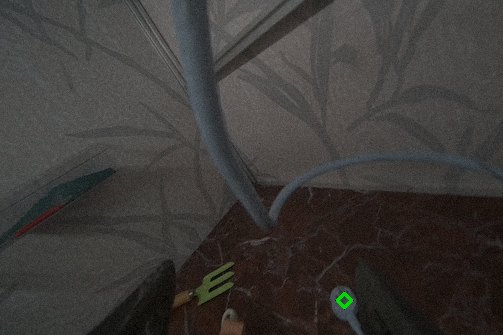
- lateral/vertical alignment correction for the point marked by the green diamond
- right 11.7 centimetres, down 23.6 centimetres
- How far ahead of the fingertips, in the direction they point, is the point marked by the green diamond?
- 12.2 centimetres
